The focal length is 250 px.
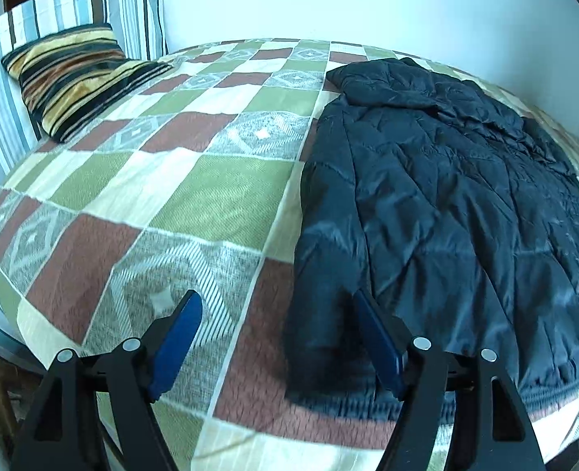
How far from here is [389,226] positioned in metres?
0.148

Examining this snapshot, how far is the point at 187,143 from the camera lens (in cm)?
26.2

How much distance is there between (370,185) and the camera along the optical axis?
17.0cm

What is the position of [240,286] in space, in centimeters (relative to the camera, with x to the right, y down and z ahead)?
(-3.0, 3.1, 15.0)

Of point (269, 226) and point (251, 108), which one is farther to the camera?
point (251, 108)

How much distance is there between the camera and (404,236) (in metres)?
0.143

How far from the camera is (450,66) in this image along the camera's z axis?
1.918ft

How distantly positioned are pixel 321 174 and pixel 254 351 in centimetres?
12.2

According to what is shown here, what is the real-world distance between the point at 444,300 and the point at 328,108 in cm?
25.1

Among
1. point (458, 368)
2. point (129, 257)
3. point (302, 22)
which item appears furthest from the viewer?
point (302, 22)

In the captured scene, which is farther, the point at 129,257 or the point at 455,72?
the point at 455,72

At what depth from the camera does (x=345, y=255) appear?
13.3cm

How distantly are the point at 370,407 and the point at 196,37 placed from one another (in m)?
1.177

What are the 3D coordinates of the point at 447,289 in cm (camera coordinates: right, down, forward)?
(9.0, 3.1, 12.0)

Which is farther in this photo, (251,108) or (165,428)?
(251,108)

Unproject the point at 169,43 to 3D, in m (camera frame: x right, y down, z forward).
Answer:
(-0.511, -0.839, 0.767)

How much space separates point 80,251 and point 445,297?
267mm

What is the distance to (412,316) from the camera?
4.59 inches

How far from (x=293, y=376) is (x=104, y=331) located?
4.82 inches

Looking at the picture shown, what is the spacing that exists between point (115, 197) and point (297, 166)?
0.597 feet

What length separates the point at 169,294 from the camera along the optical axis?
14.2 centimetres

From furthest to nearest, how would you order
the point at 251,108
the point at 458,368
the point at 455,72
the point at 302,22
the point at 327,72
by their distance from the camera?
the point at 302,22 → the point at 455,72 → the point at 327,72 → the point at 251,108 → the point at 458,368

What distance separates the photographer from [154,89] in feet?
1.428
